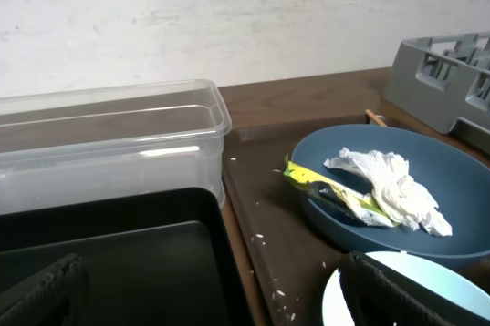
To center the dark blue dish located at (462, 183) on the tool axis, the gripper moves 26.7 cm to the right and 8.4 cm down.
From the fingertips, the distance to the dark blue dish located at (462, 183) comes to 34.6 cm.
